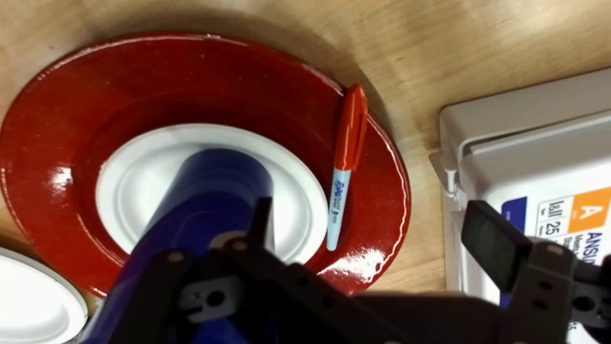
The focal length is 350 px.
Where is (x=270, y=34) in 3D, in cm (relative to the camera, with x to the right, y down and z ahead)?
(-1.8, -7.1, 18.0)

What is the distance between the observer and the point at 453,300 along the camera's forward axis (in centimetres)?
9.4

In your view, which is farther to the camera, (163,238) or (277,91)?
(277,91)

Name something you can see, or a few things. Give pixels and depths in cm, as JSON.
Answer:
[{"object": "white plate", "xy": [298, 205], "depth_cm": 23.8}, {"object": "red plate", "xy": [157, 67], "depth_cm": 16.9}]

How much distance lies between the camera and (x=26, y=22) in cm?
17.3

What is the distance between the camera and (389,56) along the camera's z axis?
0.188 meters

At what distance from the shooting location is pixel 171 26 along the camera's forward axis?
177 millimetres

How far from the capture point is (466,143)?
0.577 feet

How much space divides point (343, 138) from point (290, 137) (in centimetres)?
3.3

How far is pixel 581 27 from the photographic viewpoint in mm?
179

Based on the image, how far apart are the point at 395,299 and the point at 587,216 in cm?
12.9

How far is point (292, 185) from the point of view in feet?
0.743

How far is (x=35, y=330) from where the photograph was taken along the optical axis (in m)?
0.332

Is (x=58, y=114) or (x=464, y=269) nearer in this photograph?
(x=58, y=114)

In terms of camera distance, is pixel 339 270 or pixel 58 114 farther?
pixel 339 270

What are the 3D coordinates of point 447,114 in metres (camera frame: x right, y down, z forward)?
(0.081, -0.033, 0.201)

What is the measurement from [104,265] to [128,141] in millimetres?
114

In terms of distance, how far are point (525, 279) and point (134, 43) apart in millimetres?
175
